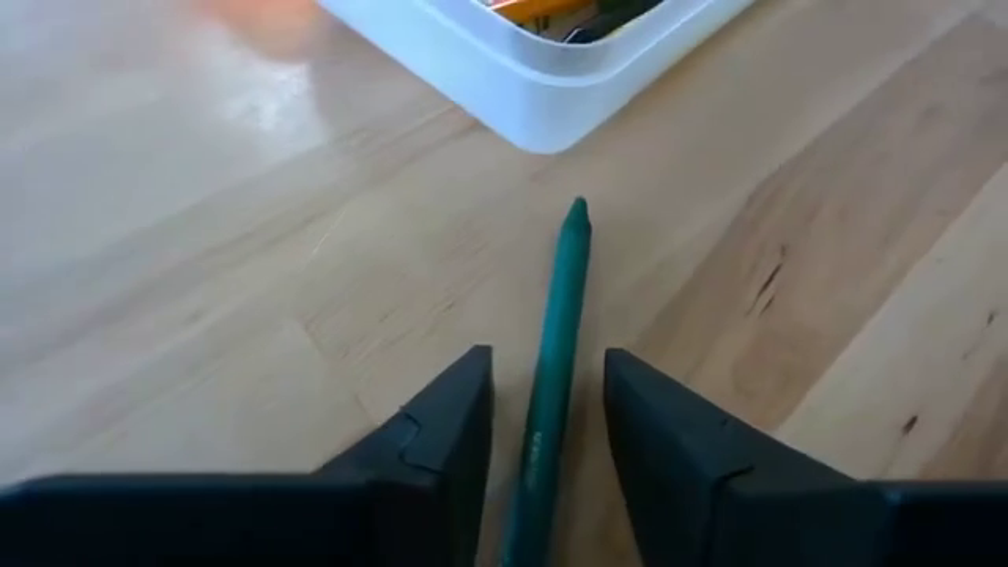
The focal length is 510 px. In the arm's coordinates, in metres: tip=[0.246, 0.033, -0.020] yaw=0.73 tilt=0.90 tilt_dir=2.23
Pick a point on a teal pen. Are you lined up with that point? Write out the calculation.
Teal pen: pixel (526, 537)
Going straight down, the gripper lands at: (554, 377)
Gap right in the picture ≈ -0.007 m
Gap up in the picture ≈ -0.032 m
Picture right, in the arm's axes = (cos(yaw), sin(yaw)) = (cos(0.73), sin(0.73)) = (0.745, 0.667)
Picture up, in the arm's axes = (-sin(yaw), cos(yaw)) = (-0.667, 0.745)
Move = gap right × picture right + gap up × picture up = -0.007 × (0.745, 0.667) + (-0.032) × (-0.667, 0.745) = (0.016, -0.029) m
Goal = tip + move = (0.246, 0.033) + (0.016, -0.029) = (0.262, 0.004) m
Distance to move = √(0.016² + (-0.029)²) = 0.033 m
Lined up (within 0.02 m)? 0.033 ≥ 0.02, so no
